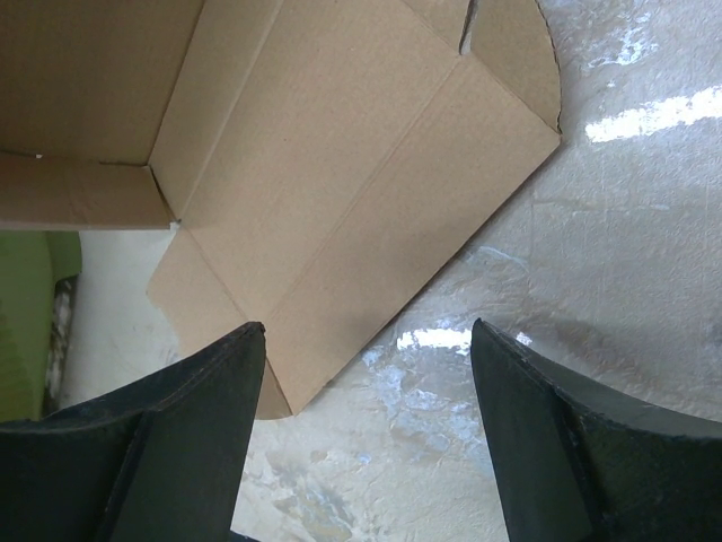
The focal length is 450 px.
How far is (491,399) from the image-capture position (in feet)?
0.407

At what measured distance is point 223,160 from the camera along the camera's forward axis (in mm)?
243

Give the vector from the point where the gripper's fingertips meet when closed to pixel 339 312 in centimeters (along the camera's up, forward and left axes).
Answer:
(0.2, 6.0, 1.3)

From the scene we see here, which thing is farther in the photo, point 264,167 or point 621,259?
point 264,167

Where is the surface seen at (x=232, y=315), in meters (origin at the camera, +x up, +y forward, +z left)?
(-0.022, 0.260, 0.080)

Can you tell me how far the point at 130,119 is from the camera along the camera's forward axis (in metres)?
0.253

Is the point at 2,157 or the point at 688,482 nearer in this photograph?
the point at 688,482

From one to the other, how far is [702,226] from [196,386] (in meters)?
0.140

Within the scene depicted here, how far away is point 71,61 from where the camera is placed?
0.211 meters

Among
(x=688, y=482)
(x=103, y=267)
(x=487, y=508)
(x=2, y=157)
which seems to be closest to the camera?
(x=688, y=482)

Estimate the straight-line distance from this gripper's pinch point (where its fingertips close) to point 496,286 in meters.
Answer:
0.053

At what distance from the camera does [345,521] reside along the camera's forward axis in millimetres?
232

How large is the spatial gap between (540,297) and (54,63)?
0.791 feet

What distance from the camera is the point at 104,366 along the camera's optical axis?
0.375 m

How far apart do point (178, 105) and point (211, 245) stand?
85 millimetres

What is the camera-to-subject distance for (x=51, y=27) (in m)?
0.196

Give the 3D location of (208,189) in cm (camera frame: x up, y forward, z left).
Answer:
(5.1, 25.5, 9.3)

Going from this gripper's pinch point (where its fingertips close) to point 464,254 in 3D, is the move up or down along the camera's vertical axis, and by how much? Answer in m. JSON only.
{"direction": "up", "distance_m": 0.027}

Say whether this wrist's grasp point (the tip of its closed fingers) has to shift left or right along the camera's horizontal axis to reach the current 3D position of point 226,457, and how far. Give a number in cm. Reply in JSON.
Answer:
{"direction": "left", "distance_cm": 3.4}

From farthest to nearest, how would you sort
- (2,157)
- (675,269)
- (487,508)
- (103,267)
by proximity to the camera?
(103,267) > (2,157) > (487,508) > (675,269)

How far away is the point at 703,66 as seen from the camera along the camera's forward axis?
0.120 meters

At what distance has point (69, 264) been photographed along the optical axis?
0.360 meters

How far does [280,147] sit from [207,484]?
0.533ft

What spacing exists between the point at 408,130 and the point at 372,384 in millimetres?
113

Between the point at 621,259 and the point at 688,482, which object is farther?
the point at 621,259

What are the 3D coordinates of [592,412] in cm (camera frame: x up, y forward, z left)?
(-2.2, 7.3, -3.7)

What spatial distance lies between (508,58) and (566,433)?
125mm
